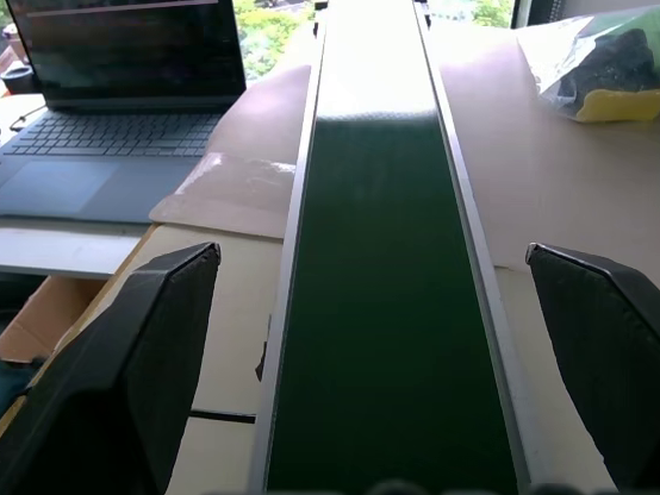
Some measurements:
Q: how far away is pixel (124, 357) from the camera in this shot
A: About 0.062 m from the camera.
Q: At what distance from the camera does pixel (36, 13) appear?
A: Depth: 0.661 m.
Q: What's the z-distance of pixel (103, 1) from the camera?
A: Maybe 0.625 m.
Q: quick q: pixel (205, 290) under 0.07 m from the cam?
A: No
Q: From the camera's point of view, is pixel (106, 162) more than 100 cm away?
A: No
